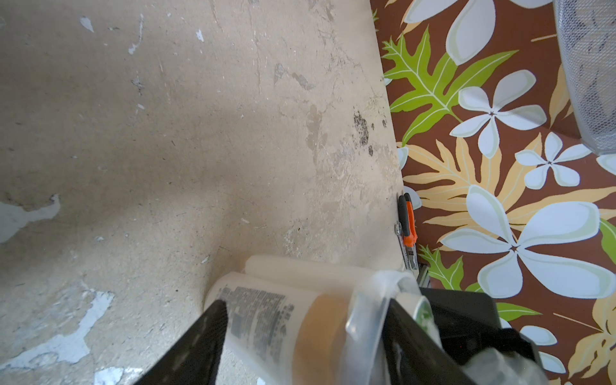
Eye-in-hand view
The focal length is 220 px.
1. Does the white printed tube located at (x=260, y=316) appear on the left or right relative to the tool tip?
Easy: left.
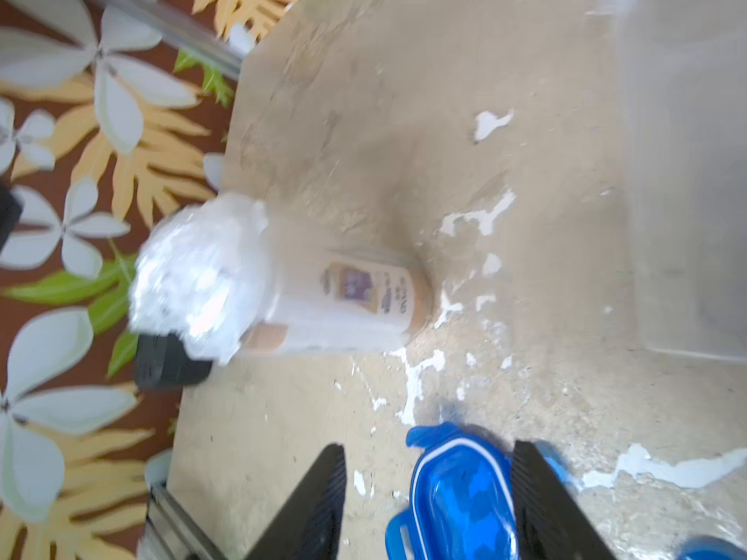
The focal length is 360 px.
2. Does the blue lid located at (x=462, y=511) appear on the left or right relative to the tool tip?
Easy: right.
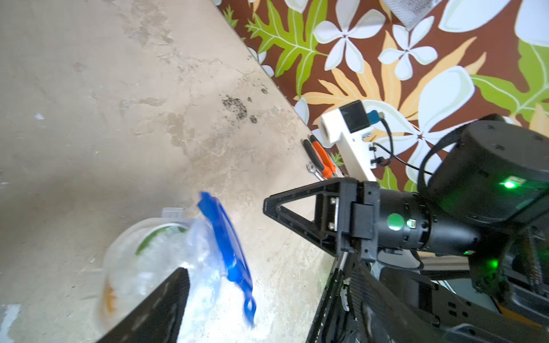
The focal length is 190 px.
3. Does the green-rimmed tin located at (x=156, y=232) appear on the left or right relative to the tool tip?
Easy: left.
